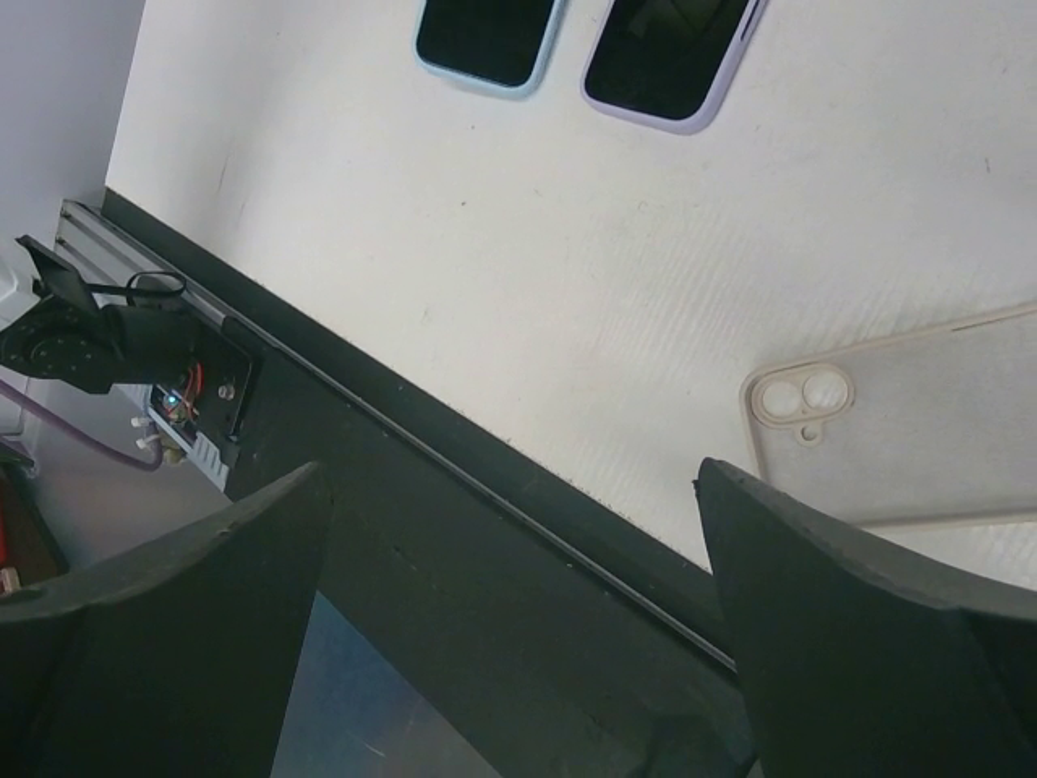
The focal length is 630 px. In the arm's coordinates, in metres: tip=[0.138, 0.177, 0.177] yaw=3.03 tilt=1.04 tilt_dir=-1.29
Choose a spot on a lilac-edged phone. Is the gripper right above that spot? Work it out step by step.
Lilac-edged phone: at (665, 60)
Going straight down, the gripper lands at: (720, 445)
Gap right in the picture ≈ -0.018 m
Gap up in the picture ≈ 0.182 m
Picture right, in the arm's axes = (cos(yaw), sin(yaw)) = (cos(3.03), sin(3.03)) = (-0.994, 0.111)
Picture up, in the arm's axes = (-sin(yaw), cos(yaw)) = (-0.111, -0.994)
Move = gap right · picture right + gap up · picture up = -0.018 · (-0.994, 0.111) + 0.182 · (-0.111, -0.994) = (-0.002, -0.183) m
Goal = tip + move = (0.138, 0.177) + (-0.002, -0.183) = (0.136, -0.006) m
Distance to move = √((-0.002)² + (-0.183)²) = 0.183 m
Lined up (within 0.02 m)? 0.183 ≥ 0.02, so no
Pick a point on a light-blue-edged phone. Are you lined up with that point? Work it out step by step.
Light-blue-edged phone: at (491, 44)
Going straight down, the gripper lands at: (720, 445)
Gap right in the picture ≈ -0.122 m
Gap up in the picture ≈ 0.226 m
Picture right, in the arm's axes = (cos(yaw), sin(yaw)) = (cos(3.03), sin(3.03)) = (-0.994, 0.111)
Picture up, in the arm's axes = (-sin(yaw), cos(yaw)) = (-0.111, -0.994)
Move = gap right · picture right + gap up · picture up = -0.122 · (-0.994, 0.111) + 0.226 · (-0.111, -0.994) = (0.096, -0.238) m
Goal = tip + move = (0.138, 0.177) + (0.096, -0.238) = (0.234, -0.061) m
Distance to move = √(0.096² + (-0.238)²) = 0.257 m
Lined up (within 0.02 m)? 0.257 ≥ 0.02, so no
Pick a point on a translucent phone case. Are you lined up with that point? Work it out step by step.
Translucent phone case: at (909, 430)
Going straight down, the gripper lands at: (720, 445)
Gap right in the picture ≈ 0.076 m
Gap up in the picture ≈ 0.007 m
Picture right, in the arm's axes = (cos(yaw), sin(yaw)) = (cos(3.03), sin(3.03)) = (-0.994, 0.111)
Picture up, in the arm's axes = (-sin(yaw), cos(yaw)) = (-0.111, -0.994)
Move = gap right · picture right + gap up · picture up = 0.076 · (-0.994, 0.111) + 0.007 · (-0.111, -0.994) = (-0.076, 0.001) m
Goal = tip + move = (0.138, 0.177) + (-0.076, 0.001) = (0.062, 0.178) m
Distance to move = √((-0.076)² + 0.001²) = 0.076 m
Lined up (within 0.02 m)? 0.076 ≥ 0.02, so no
